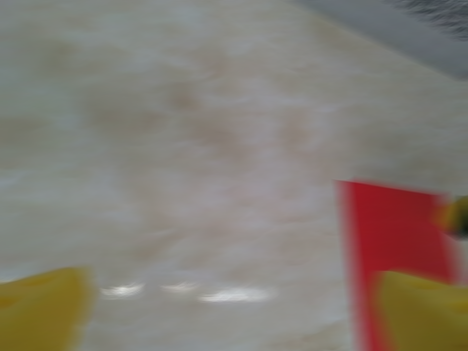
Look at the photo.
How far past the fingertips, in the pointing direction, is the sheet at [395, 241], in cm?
Moving straight along its axis, the tool tip reaches the level of the sheet at [395, 241] after 21.5 cm.

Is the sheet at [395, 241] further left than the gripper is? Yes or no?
no

